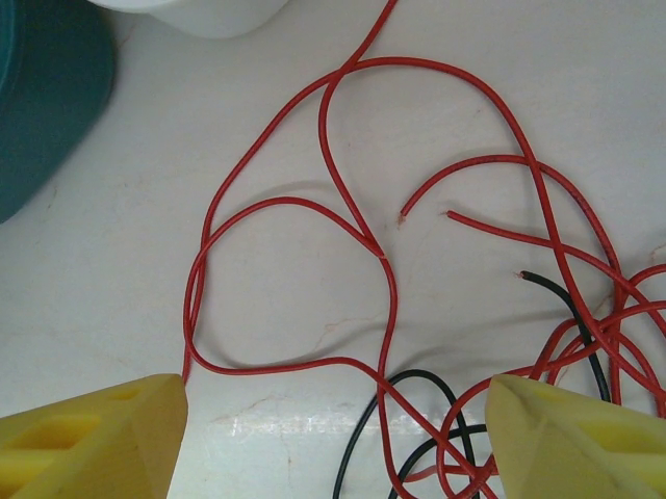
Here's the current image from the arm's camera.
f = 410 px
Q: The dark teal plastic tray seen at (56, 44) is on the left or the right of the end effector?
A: Left.
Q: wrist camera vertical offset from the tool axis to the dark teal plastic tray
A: Up 73 millimeters.
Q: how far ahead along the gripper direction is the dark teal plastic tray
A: Approx. 101 millimeters.
